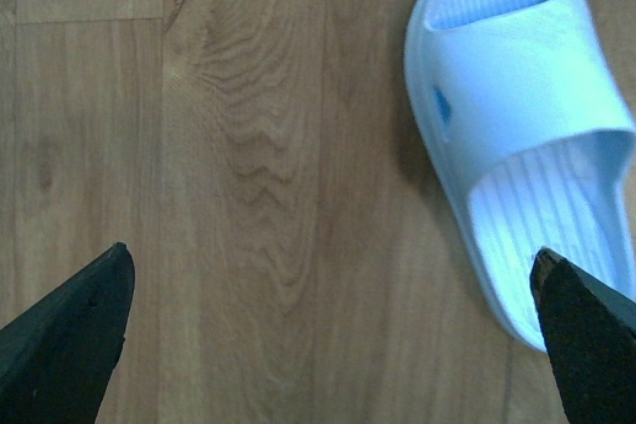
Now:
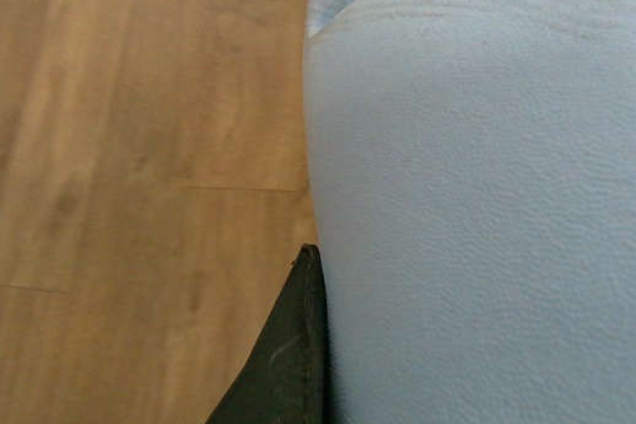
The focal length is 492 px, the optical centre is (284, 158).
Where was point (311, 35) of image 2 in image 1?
moved
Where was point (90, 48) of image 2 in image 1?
out of view
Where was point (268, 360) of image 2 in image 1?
on the gripper
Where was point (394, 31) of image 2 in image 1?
moved
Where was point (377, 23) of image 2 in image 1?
moved
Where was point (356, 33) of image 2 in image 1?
moved
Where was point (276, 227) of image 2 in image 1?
[137, 70]
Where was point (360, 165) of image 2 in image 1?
moved
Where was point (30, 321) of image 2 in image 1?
out of view
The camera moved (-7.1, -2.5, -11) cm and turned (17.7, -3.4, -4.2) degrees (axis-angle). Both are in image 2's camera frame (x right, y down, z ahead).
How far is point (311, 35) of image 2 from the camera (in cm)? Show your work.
Same point in image 1: it moved, so can't triangulate
Depth: about 8.8 cm
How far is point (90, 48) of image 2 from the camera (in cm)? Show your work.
Same point in image 1: out of view, so can't triangulate
Depth: about 55.4 cm
